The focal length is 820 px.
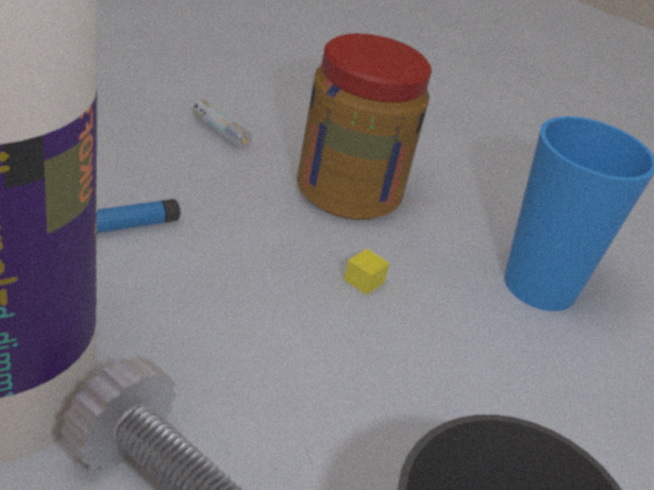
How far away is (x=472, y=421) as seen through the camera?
1.007 ft

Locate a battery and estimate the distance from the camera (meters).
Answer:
(222, 124), 0.582 meters

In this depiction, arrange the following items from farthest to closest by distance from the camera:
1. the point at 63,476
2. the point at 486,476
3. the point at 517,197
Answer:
the point at 517,197 → the point at 63,476 → the point at 486,476

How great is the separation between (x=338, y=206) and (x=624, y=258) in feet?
0.671

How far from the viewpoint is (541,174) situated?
0.450m

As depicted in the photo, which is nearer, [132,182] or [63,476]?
[63,476]

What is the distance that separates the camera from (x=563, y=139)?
1.579 ft

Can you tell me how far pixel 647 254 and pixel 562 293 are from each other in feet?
0.390

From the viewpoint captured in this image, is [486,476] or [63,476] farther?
[63,476]

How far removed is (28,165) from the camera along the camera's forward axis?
275 millimetres

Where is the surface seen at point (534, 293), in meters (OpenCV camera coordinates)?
(0.126, 0.030, 0.489)

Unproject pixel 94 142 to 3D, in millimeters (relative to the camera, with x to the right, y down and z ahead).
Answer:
(-85, -37, 306)

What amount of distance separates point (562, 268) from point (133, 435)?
0.856 ft

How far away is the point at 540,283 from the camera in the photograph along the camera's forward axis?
48.2 cm

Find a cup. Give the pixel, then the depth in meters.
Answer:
(573, 207), 0.442 meters

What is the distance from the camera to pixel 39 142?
273 mm

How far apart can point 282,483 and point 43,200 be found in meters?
0.164

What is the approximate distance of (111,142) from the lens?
561 mm

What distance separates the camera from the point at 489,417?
0.310 m

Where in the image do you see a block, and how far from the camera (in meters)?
(366,271), 0.469 meters

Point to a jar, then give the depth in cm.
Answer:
[363,125], 48.9 cm
